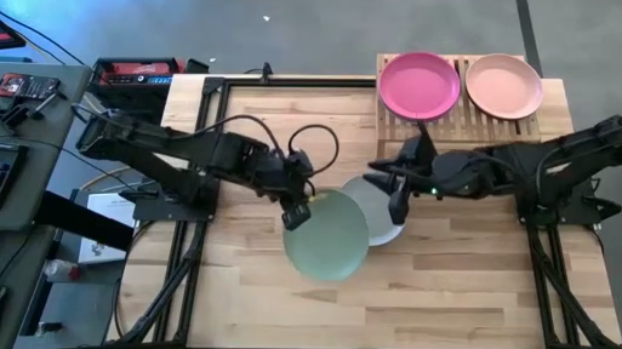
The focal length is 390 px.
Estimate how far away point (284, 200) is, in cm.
77.9
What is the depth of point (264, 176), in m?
0.661
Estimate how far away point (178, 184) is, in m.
0.885
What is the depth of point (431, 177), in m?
0.636
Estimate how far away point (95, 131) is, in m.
0.680
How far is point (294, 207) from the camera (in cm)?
74.6
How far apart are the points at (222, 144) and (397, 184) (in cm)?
30.0
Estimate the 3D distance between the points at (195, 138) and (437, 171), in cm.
40.8
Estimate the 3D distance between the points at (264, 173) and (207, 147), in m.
0.102
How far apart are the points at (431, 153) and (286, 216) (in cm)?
30.4
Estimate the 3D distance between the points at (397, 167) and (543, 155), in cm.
24.7
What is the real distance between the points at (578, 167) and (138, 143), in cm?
83.5
